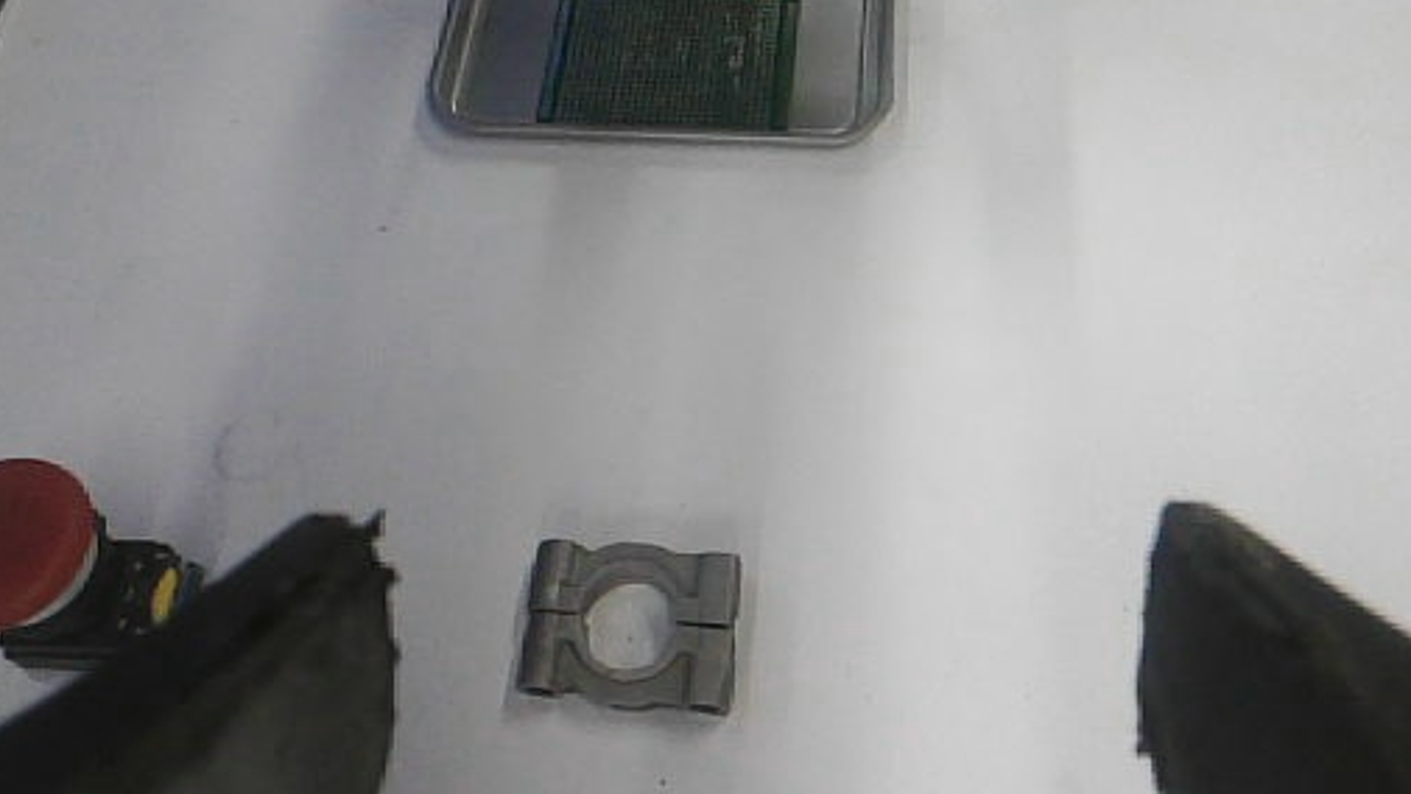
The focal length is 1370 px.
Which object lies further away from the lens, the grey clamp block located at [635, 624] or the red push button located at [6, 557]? grey clamp block
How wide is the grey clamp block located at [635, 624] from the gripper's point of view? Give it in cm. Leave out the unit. 5.0
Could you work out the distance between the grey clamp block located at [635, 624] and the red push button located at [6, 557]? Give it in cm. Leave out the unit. 13.8
